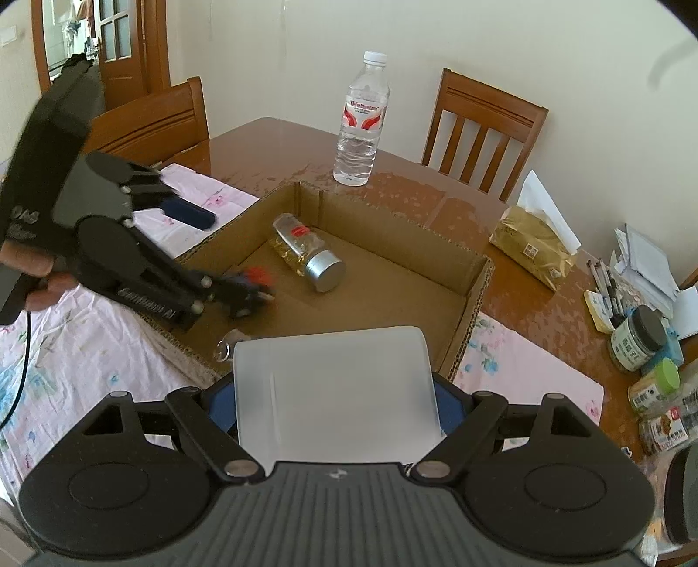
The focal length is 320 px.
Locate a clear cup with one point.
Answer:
(227, 347)

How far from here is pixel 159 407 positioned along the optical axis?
0.266ft

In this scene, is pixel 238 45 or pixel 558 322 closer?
pixel 558 322

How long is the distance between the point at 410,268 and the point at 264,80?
1.451m

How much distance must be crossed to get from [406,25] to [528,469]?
1.319 meters

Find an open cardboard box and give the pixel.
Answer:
(476, 279)

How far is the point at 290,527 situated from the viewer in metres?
0.041

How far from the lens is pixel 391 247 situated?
1.231 feet

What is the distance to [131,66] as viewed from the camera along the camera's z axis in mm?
1371

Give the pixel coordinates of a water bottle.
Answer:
[360,122]

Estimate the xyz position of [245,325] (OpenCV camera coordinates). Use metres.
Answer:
(-0.089, 0.026, 0.307)

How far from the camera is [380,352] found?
11.5 centimetres

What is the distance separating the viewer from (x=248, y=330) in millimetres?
303

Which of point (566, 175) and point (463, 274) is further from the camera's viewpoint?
point (566, 175)

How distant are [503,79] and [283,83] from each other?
3.195 ft

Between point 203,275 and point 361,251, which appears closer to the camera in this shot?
point 203,275

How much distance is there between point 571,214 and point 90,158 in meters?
1.385

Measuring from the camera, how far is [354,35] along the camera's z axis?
3.157ft

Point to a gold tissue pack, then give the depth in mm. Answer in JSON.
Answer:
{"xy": [535, 244], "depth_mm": 398}

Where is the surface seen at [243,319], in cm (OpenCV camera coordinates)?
(-9.3, 2.0, 31.0)

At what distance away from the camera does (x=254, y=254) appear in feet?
1.212

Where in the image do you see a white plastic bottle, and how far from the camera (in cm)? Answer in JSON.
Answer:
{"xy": [334, 393], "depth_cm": 11.0}

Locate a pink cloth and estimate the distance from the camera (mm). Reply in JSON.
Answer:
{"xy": [528, 371], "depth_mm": 319}
